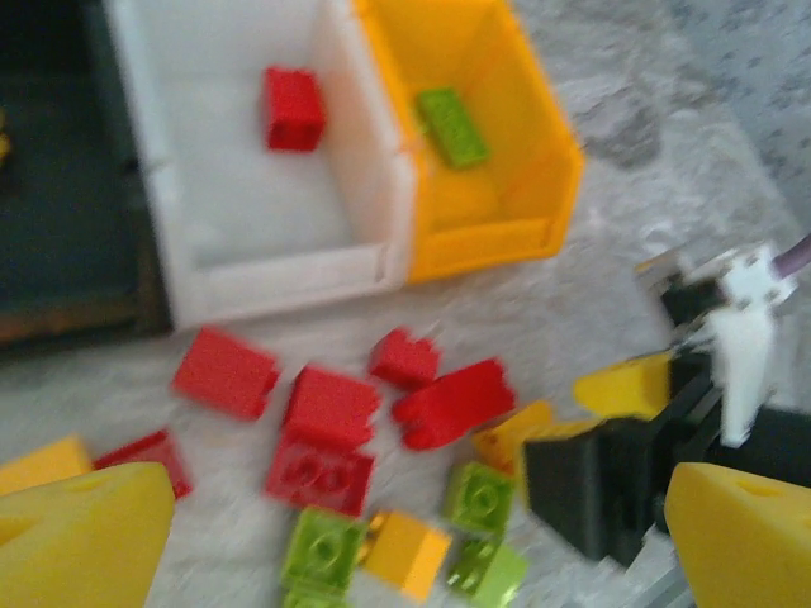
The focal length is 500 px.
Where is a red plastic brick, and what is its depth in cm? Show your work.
Position in the image: (223, 374)
Edges: (187, 356), (267, 393)
Size in pixels = √((267 - 187)² + (393 - 356)²) = 88 px
True size ≈ 4.0 cm
Depth = focal length × true size / size in pixels = 500 × 4.0 / 88 = 22.7 cm
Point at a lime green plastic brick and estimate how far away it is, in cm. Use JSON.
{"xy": [449, 123], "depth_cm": 36.4}
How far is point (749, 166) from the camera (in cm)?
53.0
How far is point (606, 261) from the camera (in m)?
0.396
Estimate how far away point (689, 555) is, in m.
0.086
